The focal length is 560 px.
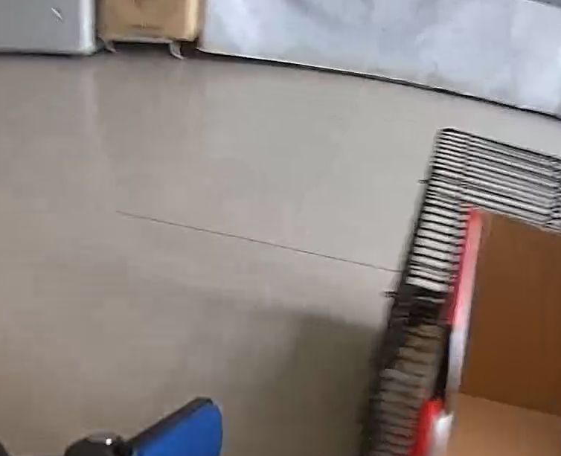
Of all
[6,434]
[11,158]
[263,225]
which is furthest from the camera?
[11,158]

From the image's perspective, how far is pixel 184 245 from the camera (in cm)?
82.6

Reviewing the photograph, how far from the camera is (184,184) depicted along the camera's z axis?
972mm

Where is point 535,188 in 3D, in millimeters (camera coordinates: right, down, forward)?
(228, -39, 463)

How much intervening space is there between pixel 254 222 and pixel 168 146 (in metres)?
0.32

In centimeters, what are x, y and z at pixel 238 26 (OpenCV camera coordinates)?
(-13.5, -55.9, 148.0)

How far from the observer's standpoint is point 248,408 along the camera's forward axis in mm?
584

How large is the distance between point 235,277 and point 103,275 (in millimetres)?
193

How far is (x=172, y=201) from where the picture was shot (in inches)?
36.38

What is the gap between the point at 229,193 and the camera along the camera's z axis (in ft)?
3.12

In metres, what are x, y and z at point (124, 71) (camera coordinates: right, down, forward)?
(-0.443, -0.429, 1.455)

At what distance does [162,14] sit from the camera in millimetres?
1440

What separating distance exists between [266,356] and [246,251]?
0.21 meters

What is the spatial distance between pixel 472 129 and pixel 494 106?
215 mm

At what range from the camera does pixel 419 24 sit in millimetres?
1355

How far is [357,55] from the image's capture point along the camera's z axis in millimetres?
1450

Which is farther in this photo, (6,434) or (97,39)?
(97,39)

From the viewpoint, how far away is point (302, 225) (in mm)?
878

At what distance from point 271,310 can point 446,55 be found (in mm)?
976

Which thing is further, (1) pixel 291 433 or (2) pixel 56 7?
(2) pixel 56 7

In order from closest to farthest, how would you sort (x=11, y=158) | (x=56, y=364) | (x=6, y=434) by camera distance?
(x=6, y=434)
(x=56, y=364)
(x=11, y=158)

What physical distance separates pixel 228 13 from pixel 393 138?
0.64m

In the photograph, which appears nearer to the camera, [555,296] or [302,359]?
[555,296]
